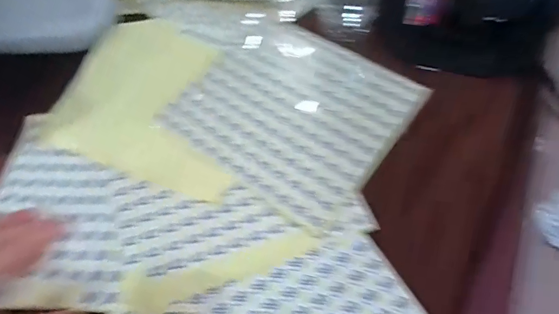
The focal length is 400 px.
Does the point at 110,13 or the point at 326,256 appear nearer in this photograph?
the point at 326,256

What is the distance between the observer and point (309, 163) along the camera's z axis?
11.74 inches

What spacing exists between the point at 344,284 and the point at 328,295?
12 mm

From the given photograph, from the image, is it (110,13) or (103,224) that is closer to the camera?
(103,224)

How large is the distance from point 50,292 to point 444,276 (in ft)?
0.826

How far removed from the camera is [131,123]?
323 millimetres

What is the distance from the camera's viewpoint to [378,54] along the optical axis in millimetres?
371

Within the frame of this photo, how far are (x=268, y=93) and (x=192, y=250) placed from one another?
14.5 cm

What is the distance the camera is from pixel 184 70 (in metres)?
0.349

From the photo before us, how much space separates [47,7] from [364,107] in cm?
33.7

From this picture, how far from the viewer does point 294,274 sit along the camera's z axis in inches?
10.18

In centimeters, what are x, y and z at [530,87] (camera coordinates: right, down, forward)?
(20.0, -5.5, 31.8)

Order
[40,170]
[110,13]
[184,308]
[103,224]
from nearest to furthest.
1. [184,308]
2. [103,224]
3. [40,170]
4. [110,13]

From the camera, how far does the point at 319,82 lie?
0.339 metres

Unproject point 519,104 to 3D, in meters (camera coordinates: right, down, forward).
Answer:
(0.185, -0.040, 0.308)

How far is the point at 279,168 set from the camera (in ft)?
0.978

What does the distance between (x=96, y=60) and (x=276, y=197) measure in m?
0.204

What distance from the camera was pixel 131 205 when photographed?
0.292 meters

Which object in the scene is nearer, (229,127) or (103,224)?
(103,224)

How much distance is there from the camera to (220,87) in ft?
1.121

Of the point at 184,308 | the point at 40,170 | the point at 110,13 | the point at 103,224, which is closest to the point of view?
the point at 184,308

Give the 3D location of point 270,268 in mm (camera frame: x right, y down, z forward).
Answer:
(-6, 74, 262)

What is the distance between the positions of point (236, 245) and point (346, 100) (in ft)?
0.479
